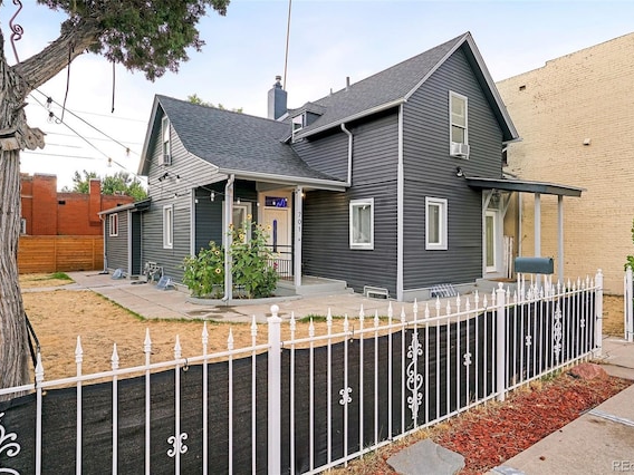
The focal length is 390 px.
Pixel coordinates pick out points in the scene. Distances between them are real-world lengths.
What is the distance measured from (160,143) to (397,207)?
9808mm

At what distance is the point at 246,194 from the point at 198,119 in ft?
11.7

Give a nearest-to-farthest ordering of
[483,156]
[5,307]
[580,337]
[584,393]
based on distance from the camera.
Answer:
[5,307] < [584,393] < [580,337] < [483,156]

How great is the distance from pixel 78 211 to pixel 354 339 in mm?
27217

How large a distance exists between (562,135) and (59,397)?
1533 centimetres

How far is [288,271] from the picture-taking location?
43.2ft

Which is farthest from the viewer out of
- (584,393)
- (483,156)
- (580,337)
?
(483,156)

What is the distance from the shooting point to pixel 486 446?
3.11 metres

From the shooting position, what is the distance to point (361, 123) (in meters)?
11.3

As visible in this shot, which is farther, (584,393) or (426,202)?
(426,202)

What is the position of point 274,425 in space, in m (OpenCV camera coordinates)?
(-0.28, 1.23, 2.55)

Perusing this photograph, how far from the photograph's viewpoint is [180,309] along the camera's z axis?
9.15 meters

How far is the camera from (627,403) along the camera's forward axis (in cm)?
381

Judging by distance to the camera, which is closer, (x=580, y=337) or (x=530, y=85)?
(x=580, y=337)

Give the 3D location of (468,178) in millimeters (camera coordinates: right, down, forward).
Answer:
(4513, -1745, 11477)

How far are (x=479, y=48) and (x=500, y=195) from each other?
4731 millimetres

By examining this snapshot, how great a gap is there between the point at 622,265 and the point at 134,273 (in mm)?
17753

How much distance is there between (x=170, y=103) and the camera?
45.3ft

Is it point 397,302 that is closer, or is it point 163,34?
point 163,34

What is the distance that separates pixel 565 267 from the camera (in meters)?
12.9

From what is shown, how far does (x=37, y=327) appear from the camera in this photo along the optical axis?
297 inches

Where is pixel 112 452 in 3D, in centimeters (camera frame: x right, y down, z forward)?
(-104, 110, 202)

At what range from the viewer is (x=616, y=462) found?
9.10 ft
